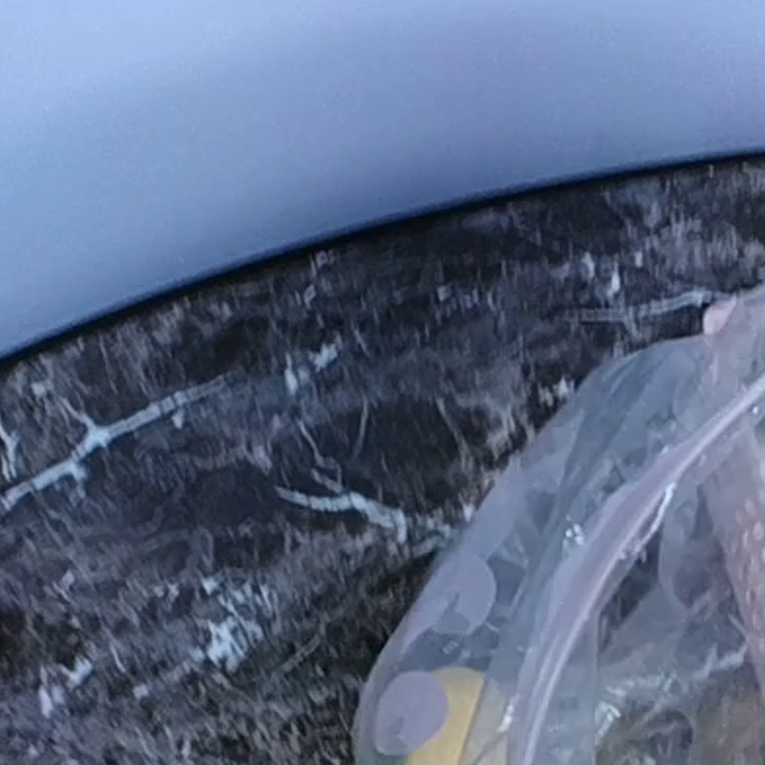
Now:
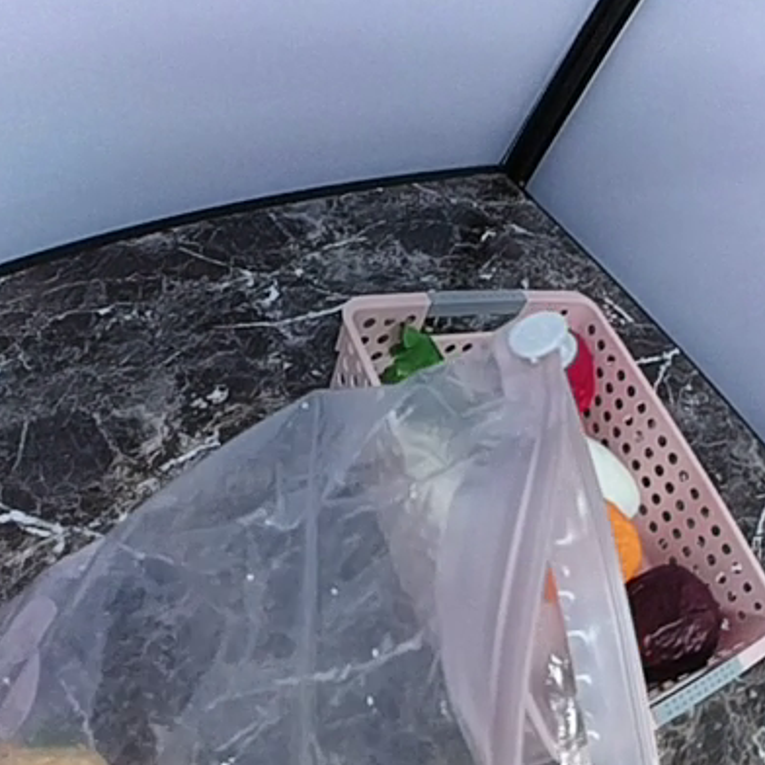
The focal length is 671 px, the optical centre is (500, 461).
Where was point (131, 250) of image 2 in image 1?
[466, 230]
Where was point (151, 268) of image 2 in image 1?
[488, 250]
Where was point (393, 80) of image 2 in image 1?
[722, 61]
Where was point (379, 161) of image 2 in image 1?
[707, 140]
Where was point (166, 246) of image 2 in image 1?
[502, 228]
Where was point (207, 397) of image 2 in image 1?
[553, 388]
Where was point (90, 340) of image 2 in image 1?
[431, 325]
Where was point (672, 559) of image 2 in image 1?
out of view
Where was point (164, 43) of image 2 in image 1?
[494, 25]
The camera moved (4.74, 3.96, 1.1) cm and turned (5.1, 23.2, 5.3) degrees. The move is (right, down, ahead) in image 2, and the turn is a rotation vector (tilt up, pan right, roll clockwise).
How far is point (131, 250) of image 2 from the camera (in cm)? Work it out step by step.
Same point in image 1: (466, 230)
Lens distortion: too large to triangulate
Depth by eye ≈ 44.1 cm
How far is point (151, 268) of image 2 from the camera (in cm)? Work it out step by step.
Same point in image 1: (488, 250)
Lens distortion: too large to triangulate
Depth by eye ≈ 44.0 cm
